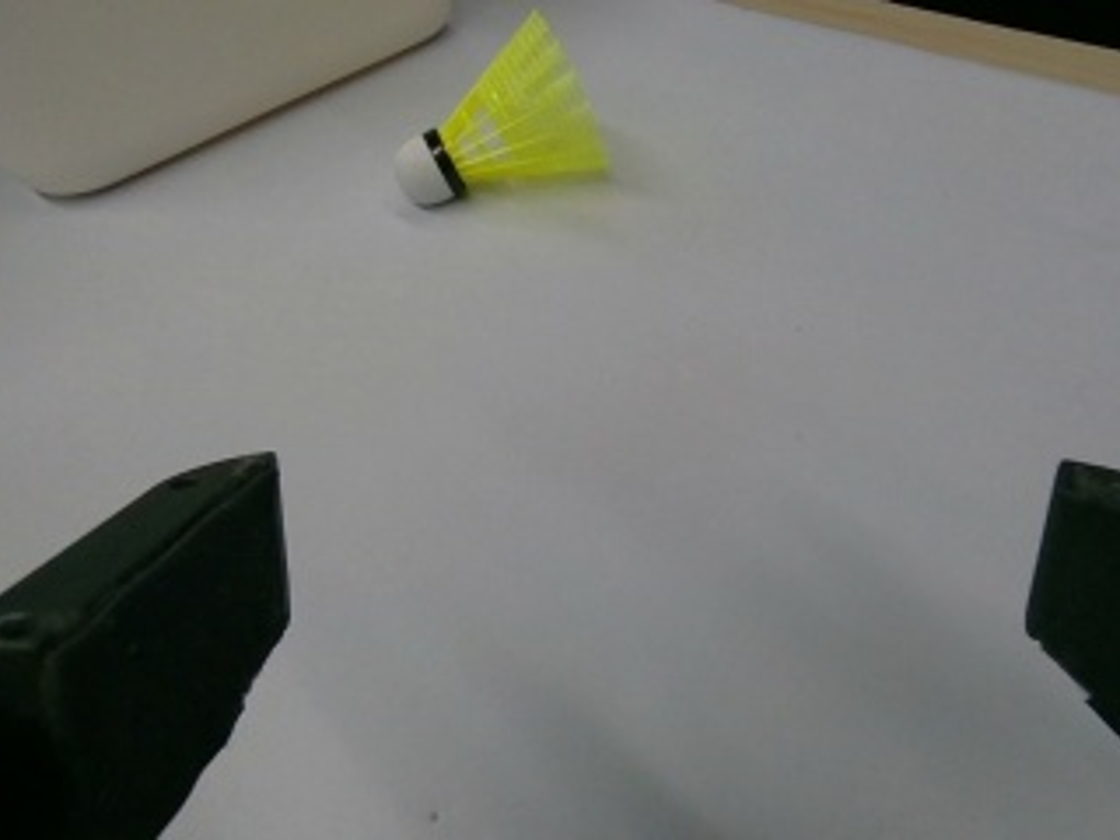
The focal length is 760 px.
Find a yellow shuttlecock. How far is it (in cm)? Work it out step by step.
Location: (516, 134)
Edge pixels: (396, 165), (579, 86)
Size in pixels = √((579 − 396)² + (165 − 86)²) = 199 px
Physical size ≈ 7.8 cm
Depth = focal length × physical size ÷ size in pixels = 760 × 7.8 ÷ 199 = 29.8 cm
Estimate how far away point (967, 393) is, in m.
0.216
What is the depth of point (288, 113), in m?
0.385
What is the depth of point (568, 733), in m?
0.165
